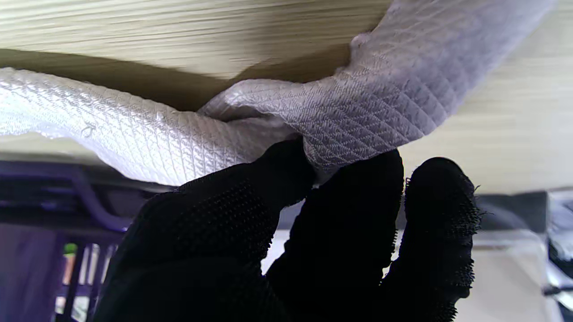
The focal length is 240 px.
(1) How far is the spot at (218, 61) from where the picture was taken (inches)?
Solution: ~3.9 in
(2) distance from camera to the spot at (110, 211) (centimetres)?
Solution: ~24.5 cm
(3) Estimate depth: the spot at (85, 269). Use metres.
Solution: ~0.238 m
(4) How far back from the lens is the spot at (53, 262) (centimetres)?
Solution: ~21.0 cm
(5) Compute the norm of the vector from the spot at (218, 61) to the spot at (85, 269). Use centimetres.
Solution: ~25.9 cm
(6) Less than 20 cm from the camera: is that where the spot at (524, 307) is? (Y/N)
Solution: N
